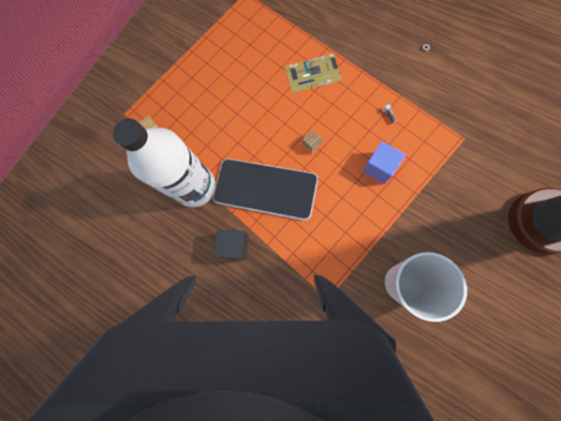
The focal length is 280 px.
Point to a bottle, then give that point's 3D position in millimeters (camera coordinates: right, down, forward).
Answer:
(165, 162), at (-131, -54, 315)

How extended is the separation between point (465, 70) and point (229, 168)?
1.350 feet

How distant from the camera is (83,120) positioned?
0.50m

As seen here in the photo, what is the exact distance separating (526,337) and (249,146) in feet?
1.55

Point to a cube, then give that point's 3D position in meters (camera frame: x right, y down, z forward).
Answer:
[231, 244], at (-0.069, 0.047, 0.392)

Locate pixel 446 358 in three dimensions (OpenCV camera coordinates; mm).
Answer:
(220, 197, 377)

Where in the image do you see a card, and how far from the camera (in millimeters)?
(313,73), 483 millimeters

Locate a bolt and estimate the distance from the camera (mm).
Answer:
[390, 112], 448 mm

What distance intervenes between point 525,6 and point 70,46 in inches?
68.80

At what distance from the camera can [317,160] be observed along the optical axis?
450mm

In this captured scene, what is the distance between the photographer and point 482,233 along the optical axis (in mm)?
408

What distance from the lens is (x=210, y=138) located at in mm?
473

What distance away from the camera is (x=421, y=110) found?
0.46 metres

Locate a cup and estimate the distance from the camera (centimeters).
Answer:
(428, 286), 38.0 centimeters

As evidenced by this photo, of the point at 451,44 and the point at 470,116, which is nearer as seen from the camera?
the point at 470,116

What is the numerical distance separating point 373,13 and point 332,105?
190 mm

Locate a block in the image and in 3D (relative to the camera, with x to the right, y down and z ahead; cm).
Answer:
[312,142], at (4.8, -10.5, 43.4)

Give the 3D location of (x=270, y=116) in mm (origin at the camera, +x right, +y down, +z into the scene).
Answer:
(-18, -157, 473)

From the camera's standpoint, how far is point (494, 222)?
1.346 feet

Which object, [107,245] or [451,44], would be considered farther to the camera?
[451,44]

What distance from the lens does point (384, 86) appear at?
46.9cm

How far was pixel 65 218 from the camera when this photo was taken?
1.518 feet
